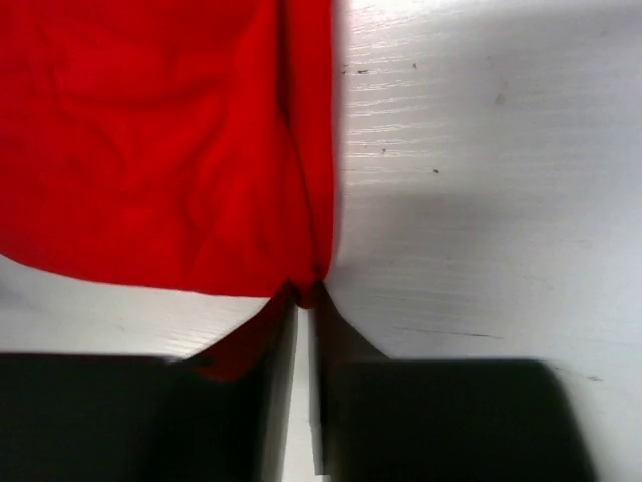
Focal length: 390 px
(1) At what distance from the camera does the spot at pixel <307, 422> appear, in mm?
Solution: Around 195 mm.
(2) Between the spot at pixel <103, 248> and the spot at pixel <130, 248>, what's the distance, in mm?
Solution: Best guess: 14 mm.
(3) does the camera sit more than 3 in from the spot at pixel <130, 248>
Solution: yes
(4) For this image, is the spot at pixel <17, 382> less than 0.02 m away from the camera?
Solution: no
